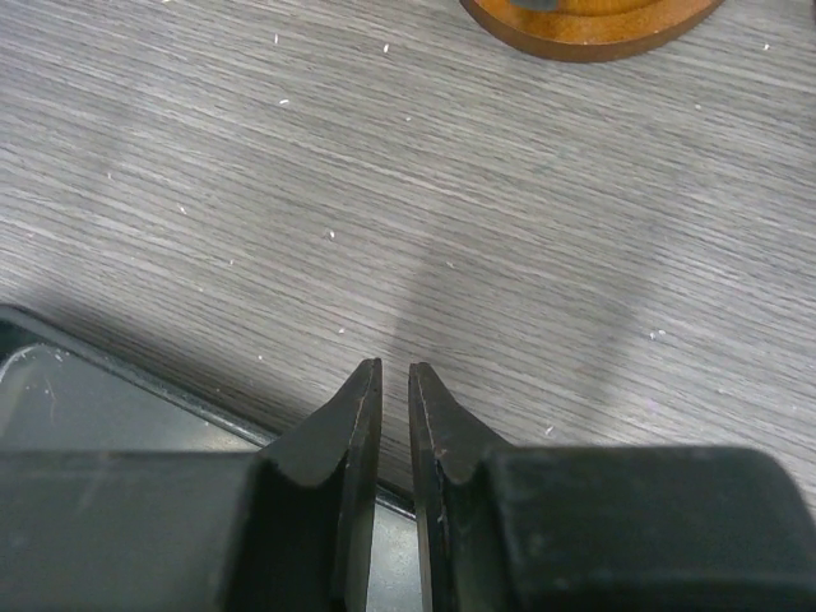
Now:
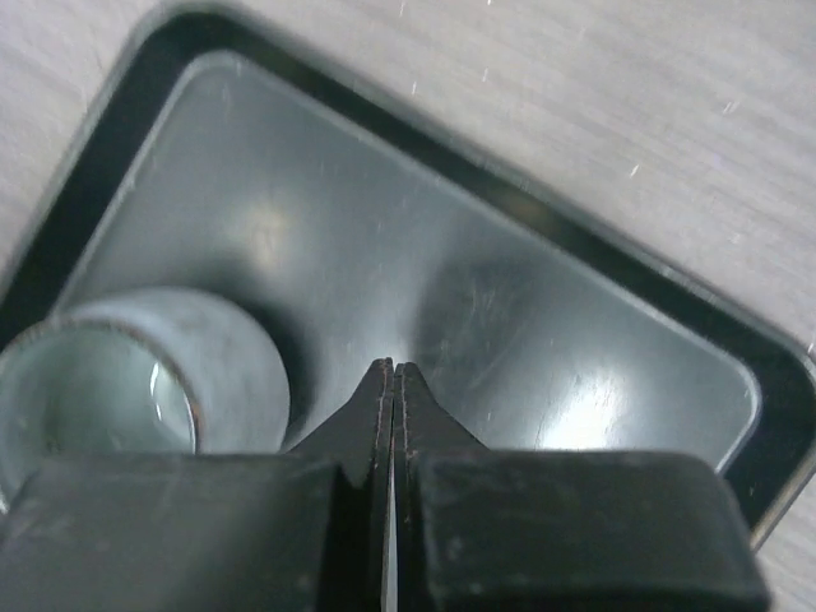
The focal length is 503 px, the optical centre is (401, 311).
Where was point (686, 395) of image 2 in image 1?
out of view
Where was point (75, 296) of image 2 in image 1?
out of view
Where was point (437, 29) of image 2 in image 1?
[283, 287]
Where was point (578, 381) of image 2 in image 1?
out of view
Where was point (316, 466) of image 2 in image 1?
on the gripper
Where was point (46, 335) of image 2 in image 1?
out of view
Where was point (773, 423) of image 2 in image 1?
out of view
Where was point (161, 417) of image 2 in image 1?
out of view
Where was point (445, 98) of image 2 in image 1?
[305, 371]
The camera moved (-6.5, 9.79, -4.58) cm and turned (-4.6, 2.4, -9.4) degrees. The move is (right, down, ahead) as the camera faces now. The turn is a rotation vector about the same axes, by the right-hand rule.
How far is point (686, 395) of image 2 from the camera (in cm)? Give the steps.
Match in image 1: out of view, so can't triangulate
Estimated depth ≈ 22.0 cm
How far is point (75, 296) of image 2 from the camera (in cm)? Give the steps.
Match in image 1: out of view, so can't triangulate
Estimated depth ≈ 25.4 cm
